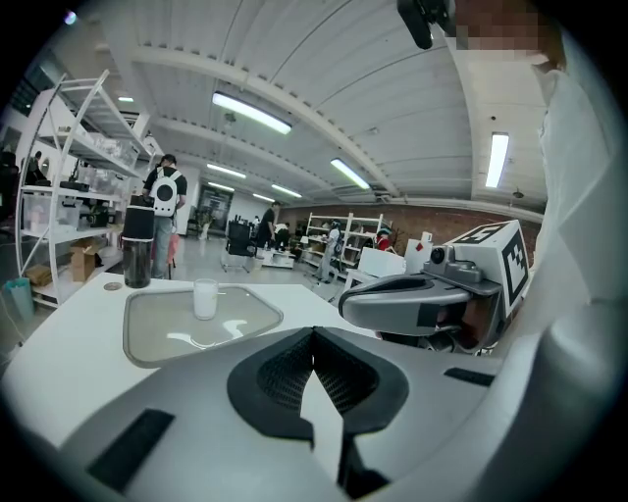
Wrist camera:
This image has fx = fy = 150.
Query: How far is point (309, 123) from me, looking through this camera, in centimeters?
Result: 184.1 cm from the camera.
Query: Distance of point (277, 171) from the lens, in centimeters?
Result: Maybe 438.4 cm.
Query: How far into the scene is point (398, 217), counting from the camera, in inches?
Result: About 146.0 in.
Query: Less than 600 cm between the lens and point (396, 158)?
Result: yep
